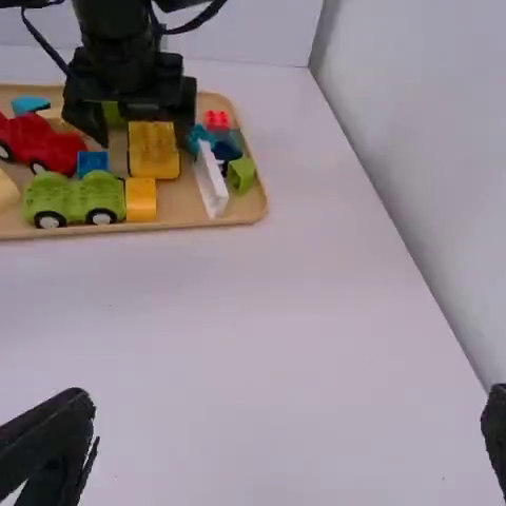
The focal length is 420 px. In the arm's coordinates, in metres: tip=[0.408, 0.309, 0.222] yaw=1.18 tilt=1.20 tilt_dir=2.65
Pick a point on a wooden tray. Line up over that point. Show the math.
Wooden tray: pixel (179, 202)
Where the gripper would land: below the picture
Offset right in the picture ≈ -0.074 m
Offset up in the picture ≈ 0.334 m
Picture right, in the arm's axes = (cos(yaw), sin(yaw)) = (cos(1.18), sin(1.18)) = (0.381, 0.925)
Picture up, in the arm's axes = (-sin(yaw), cos(yaw)) = (-0.925, 0.381)
Move = offset right · picture right + offset up · picture up = -0.074 · (0.381, 0.925) + 0.334 · (-0.925, 0.381) = (-0.337, 0.059) m
Goal = tip + move = (0.408, 0.309) + (-0.337, 0.059) = (0.071, 0.368) m
Distance to move = √((-0.337)² + 0.059²) = 0.342 m
Lined up before moving (within 0.02 m)? 0.342 ≥ 0.02, so no
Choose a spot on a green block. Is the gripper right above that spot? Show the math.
Green block: pixel (240, 176)
Where the gripper would land: below the picture
Offset right in the picture ≈ -0.009 m
Offset up in the picture ≈ 0.365 m
Picture right, in the arm's axes = (cos(yaw), sin(yaw)) = (cos(1.18), sin(1.18)) = (0.381, 0.925)
Picture up, in the arm's axes = (-sin(yaw), cos(yaw)) = (-0.925, 0.381)
Move = offset right · picture right + offset up · picture up = -0.009 · (0.381, 0.925) + 0.365 · (-0.925, 0.381) = (-0.341, 0.131) m
Goal = tip + move = (0.408, 0.309) + (-0.341, 0.131) = (0.067, 0.440) m
Distance to move = √((-0.341)² + 0.131²) = 0.365 m
Lined up (within 0.02 m)? 0.365 ≥ 0.02, so no
